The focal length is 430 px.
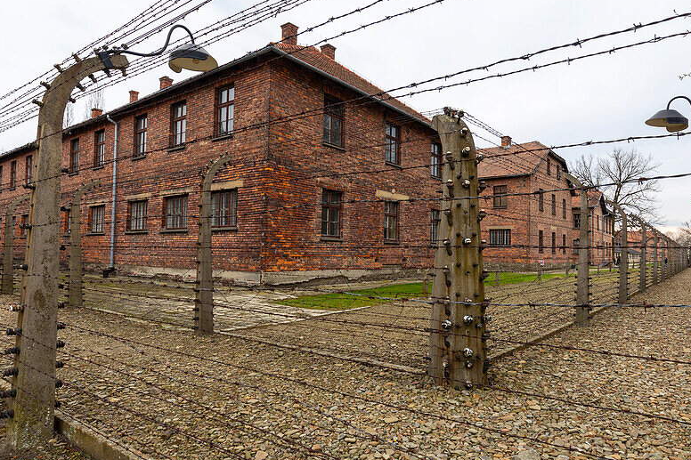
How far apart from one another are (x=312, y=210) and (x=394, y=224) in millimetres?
4850

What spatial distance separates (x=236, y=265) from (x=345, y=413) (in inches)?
392

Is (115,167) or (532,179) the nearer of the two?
(115,167)

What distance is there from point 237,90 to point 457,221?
38.3 ft

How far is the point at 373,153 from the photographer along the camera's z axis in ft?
55.1

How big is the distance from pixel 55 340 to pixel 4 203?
2851 cm

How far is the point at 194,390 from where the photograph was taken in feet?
16.0

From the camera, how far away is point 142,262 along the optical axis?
1693 centimetres

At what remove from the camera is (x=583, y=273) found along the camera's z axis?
772 centimetres

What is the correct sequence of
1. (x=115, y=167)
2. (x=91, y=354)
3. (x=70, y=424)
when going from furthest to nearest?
(x=115, y=167)
(x=91, y=354)
(x=70, y=424)

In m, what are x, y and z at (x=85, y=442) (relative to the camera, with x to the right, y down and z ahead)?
(-2.07, 1.72, 3.72)

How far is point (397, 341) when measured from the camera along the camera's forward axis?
7131 millimetres

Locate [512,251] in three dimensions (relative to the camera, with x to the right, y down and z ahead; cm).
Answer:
(1173, 146, 2913)

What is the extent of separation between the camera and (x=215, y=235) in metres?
14.3

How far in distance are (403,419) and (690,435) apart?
8.19 feet

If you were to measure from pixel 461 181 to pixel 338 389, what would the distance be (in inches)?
102

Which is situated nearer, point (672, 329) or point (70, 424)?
point (70, 424)

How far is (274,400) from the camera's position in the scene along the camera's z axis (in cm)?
444

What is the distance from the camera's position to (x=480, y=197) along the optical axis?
396cm

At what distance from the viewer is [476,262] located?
4334 millimetres

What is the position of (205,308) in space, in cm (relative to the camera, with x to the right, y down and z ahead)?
(-230, 131, 754)

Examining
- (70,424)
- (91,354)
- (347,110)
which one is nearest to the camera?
(70,424)

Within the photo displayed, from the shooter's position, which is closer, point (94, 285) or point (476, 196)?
point (476, 196)
